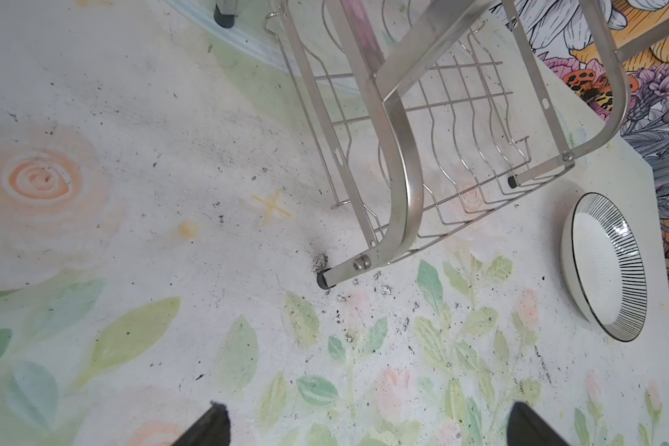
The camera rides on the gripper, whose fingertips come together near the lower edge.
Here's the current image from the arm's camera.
State whether the dish rack at <402, 161> appears left or right of the gripper.
[A] right
[B] left
A
Would moving the gripper 0.04 meters in its pointing direction leave it still before the dish rack at <402, 161>?
[A] Yes
[B] No
A
